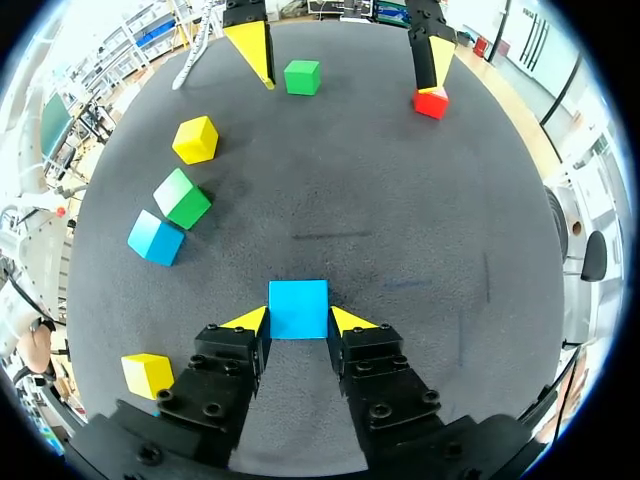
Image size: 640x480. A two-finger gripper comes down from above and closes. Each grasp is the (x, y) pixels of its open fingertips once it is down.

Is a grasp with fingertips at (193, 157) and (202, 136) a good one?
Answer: No

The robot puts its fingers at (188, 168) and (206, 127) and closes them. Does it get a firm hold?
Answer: Yes

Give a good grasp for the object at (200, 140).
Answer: [[172, 153], [232, 137]]

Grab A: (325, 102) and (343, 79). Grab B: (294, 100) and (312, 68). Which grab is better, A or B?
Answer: B

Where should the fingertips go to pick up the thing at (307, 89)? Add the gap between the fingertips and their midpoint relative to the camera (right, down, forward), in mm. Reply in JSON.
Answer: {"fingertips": [[280, 81], [327, 84]], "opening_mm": 53, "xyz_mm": [-2, -162, 187]}

